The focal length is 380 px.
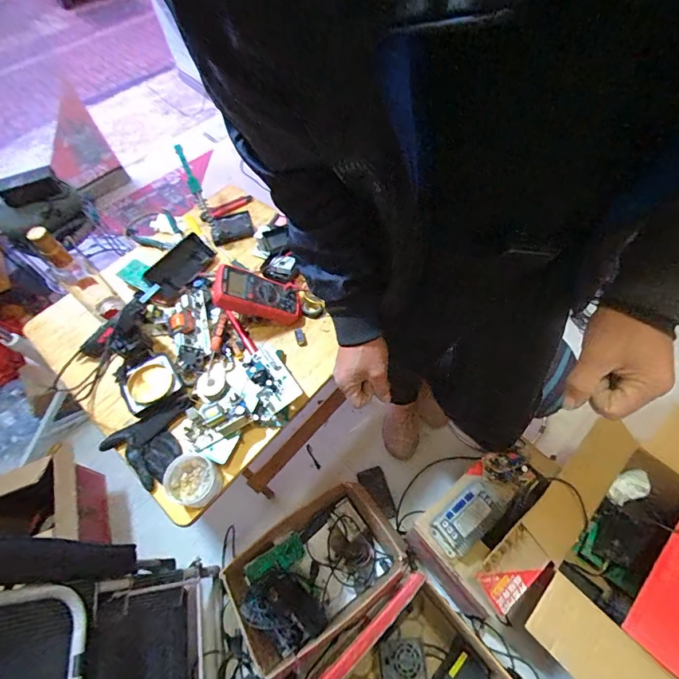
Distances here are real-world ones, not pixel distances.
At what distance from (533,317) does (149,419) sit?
2.356ft

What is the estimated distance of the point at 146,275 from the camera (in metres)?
0.880

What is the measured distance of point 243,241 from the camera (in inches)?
39.34

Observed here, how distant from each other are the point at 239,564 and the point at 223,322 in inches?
23.68

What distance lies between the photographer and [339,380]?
21.01 inches

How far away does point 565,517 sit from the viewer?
2.696ft

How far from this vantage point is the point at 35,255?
136.2cm

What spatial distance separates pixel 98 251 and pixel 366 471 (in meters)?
1.496

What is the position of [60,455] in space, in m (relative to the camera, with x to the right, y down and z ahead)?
(-0.749, 0.311, 1.026)

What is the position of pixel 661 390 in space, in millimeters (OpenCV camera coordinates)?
(277, 44, 329)

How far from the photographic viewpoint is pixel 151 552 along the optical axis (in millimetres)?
973

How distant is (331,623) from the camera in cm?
93.5

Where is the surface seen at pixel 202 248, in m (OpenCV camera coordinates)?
(-0.347, -0.231, 0.968)

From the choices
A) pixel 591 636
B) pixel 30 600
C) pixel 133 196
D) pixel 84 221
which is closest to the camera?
pixel 30 600

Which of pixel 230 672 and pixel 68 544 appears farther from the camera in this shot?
pixel 230 672

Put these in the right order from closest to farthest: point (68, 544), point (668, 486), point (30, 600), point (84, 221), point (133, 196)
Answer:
point (30, 600) → point (68, 544) → point (668, 486) → point (84, 221) → point (133, 196)

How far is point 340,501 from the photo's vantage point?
43.53 inches

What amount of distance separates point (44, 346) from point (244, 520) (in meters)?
0.686

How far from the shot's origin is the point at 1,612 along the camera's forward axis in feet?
1.756

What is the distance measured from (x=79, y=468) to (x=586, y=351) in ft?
4.100

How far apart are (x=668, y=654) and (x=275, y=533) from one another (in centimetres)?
85.3

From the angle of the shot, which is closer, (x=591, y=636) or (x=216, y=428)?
(x=216, y=428)
